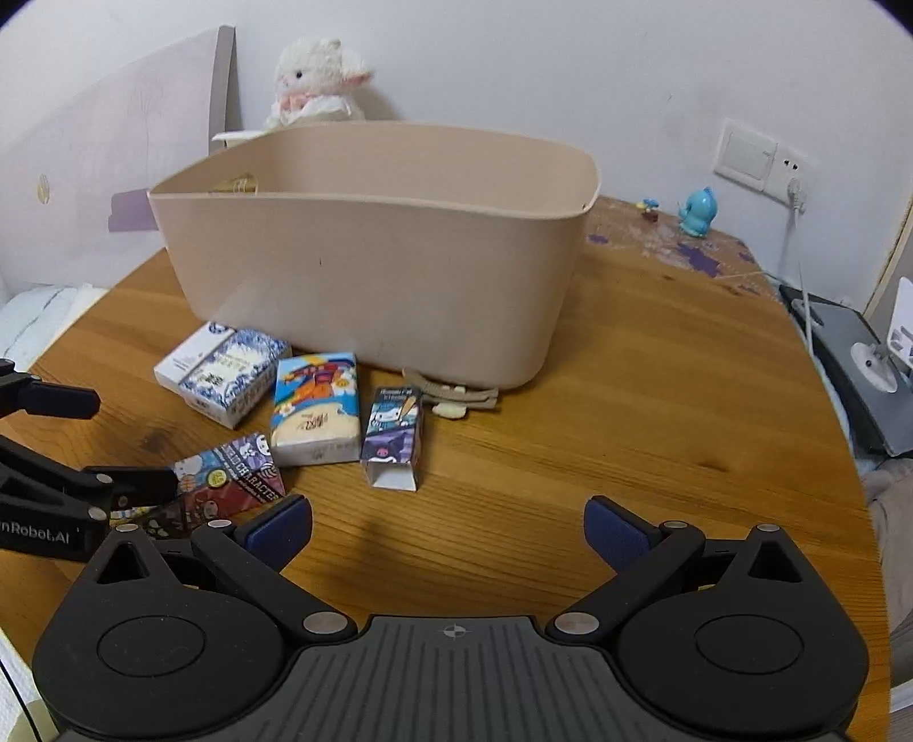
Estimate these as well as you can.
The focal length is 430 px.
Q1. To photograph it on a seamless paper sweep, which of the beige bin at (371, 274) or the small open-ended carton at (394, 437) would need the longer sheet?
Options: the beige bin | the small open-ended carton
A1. the beige bin

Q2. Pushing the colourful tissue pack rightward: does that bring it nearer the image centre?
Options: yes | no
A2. yes

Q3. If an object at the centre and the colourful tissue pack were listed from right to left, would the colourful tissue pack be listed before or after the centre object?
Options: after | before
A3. after

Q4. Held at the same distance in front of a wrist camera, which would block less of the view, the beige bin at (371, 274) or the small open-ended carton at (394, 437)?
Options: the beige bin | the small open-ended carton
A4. the small open-ended carton

